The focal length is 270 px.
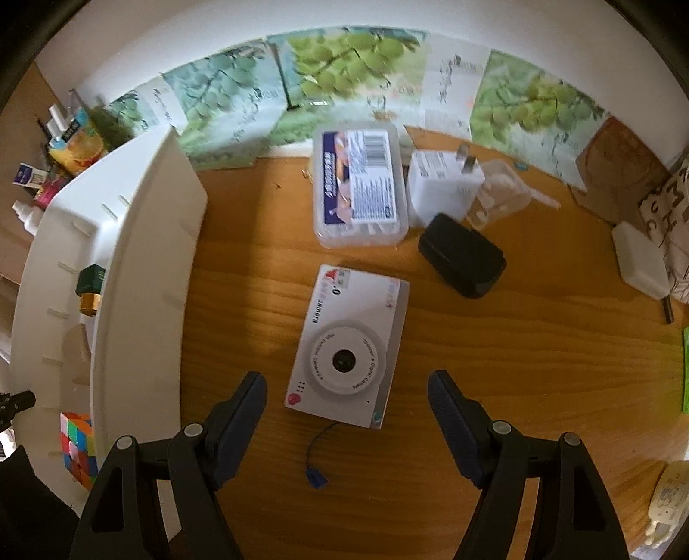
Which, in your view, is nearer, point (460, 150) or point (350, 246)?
point (460, 150)

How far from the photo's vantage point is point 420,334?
0.592ft

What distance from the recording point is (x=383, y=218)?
0.168 metres

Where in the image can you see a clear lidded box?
(359, 185)

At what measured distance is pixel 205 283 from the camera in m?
0.199

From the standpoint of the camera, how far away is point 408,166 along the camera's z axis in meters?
0.220

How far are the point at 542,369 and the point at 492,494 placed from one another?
16.9 centimetres

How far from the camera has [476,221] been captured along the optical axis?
20.4cm

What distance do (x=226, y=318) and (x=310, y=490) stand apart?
14.2 cm

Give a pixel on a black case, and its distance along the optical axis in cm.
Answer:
[460, 254], 17.0 cm

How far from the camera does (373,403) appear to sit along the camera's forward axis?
0.485ft

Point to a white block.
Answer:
[639, 258]

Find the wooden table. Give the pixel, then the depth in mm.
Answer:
(516, 366), 169 mm

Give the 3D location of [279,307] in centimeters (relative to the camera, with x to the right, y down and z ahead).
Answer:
(-5.0, 0.2, 19.1)

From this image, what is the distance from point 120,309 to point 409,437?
199 millimetres

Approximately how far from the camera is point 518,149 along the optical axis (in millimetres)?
232

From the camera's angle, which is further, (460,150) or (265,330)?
(265,330)

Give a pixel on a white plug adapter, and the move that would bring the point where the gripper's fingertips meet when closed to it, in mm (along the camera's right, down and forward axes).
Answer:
(443, 189), offset (62, -112, 28)

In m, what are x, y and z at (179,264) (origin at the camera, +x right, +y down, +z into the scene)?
(-0.134, -0.031, 0.179)

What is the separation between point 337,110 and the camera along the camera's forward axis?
0.845 ft

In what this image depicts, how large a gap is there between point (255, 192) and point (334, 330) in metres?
0.159

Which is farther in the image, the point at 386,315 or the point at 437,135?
the point at 437,135
